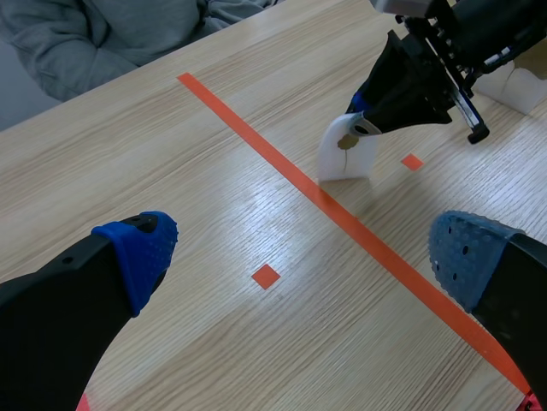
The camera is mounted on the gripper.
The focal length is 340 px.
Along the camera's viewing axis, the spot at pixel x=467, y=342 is 27.7 cm out.
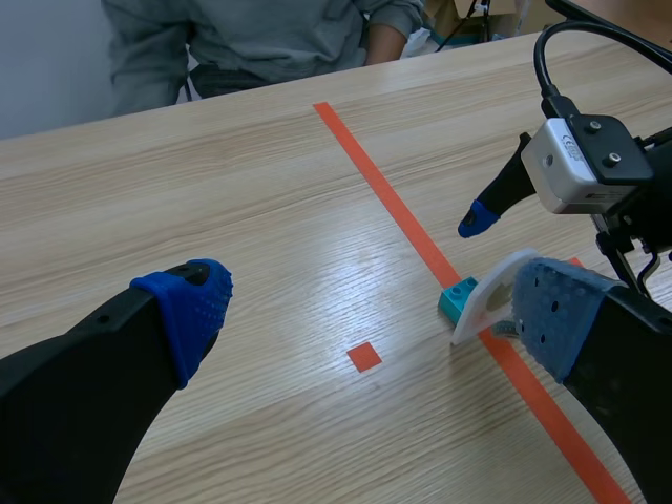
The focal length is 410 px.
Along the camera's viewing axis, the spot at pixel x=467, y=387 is 30.2 cm out.
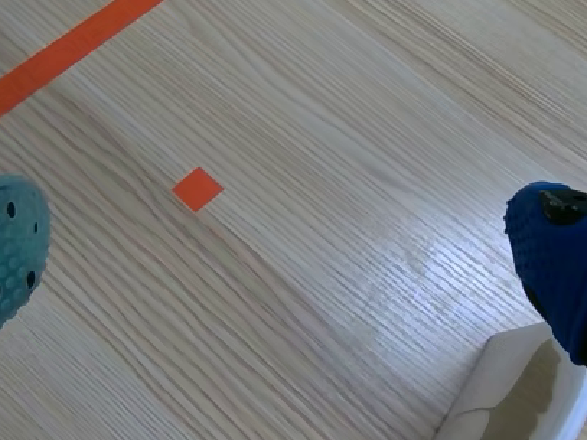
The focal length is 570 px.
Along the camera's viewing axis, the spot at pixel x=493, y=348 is 27.5 cm out.
